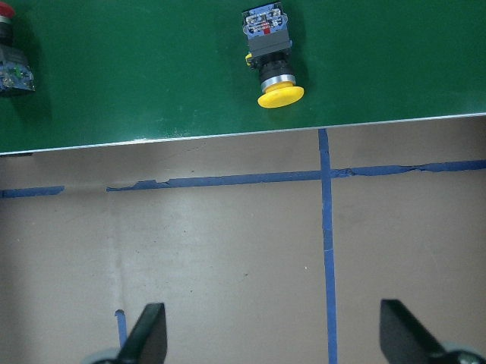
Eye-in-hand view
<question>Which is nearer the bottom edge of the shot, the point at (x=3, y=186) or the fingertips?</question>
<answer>the fingertips</answer>
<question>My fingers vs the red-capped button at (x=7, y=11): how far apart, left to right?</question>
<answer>left 22.3 centimetres</answer>
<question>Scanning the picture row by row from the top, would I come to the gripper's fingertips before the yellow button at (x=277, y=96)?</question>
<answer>no</answer>
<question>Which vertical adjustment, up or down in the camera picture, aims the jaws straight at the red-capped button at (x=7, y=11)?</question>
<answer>up</answer>
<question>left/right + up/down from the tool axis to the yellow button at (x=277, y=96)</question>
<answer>right 1.4 centimetres, up 11.4 centimetres</answer>
